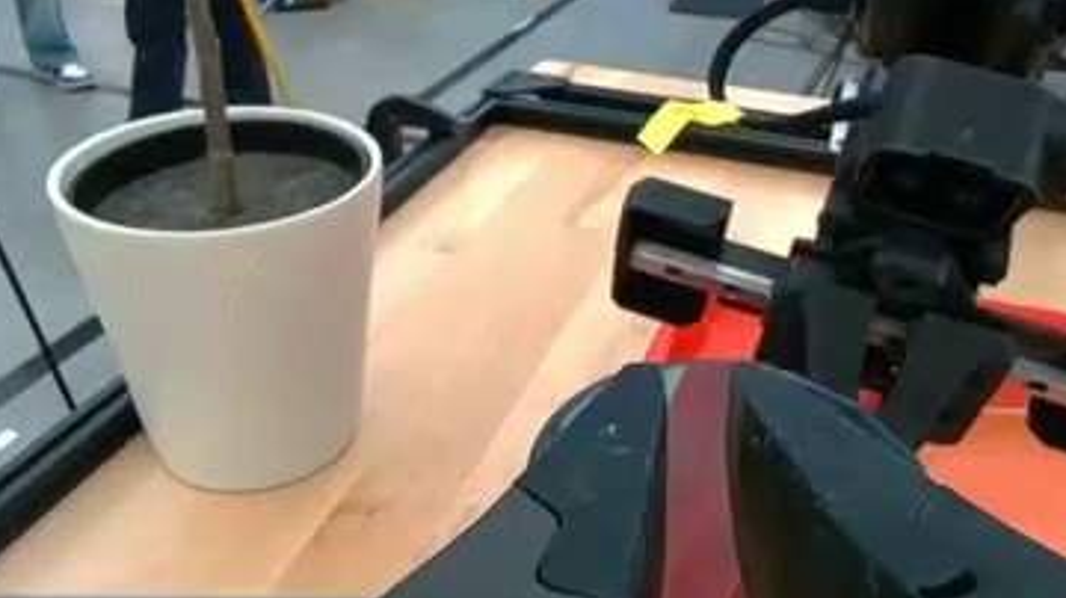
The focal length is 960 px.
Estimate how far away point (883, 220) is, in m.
0.310
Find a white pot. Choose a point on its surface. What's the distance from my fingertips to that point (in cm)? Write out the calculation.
Where the fingertips would meet: pixel (694, 417), depth ≈ 11.0 cm
White pot: pixel (232, 309), depth ≈ 36.7 cm
Ahead = object depth - fingertip depth = 36.7 - 11.0 = 25.7 cm
Right of the fingertips ≈ -15.4 cm
Down from the fingertips ≈ 0.4 cm
Total distance = sqrt(ahead^2 + right^2 + down^2) = sqrt(25.7^2 + (-15.4)^2 + 0.4^2) = 30.0 cm
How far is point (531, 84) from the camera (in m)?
0.855
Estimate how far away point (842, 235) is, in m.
0.312
